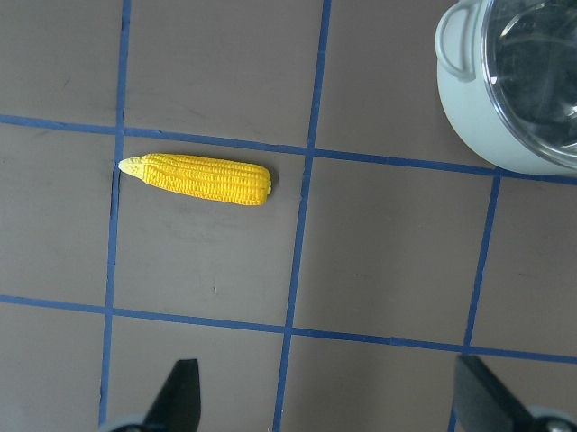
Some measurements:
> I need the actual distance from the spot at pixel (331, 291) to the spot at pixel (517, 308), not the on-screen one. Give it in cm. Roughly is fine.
Best guess: 25 centimetres.
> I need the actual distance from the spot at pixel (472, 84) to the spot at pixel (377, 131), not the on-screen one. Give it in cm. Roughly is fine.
Best guess: 14 centimetres.
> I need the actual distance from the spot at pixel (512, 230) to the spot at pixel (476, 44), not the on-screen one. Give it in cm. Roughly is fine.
Best guess: 26 centimetres.
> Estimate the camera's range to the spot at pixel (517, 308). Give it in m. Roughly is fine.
Maybe 0.55 metres.
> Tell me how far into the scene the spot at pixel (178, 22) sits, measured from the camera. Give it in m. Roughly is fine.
0.51 metres, roughly.
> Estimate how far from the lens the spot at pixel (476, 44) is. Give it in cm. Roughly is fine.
Close to 38 centimetres.
